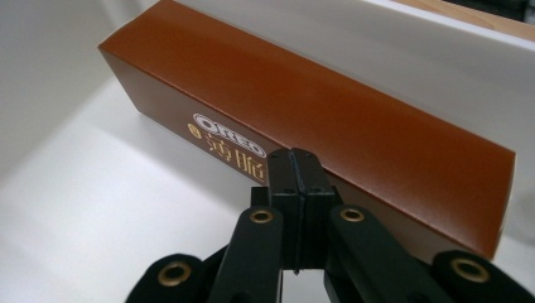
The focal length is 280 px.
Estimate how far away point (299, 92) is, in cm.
12.6
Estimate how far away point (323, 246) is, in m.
0.078
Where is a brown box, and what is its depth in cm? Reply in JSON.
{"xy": [246, 97], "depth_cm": 12.5}
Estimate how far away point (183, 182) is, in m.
0.161
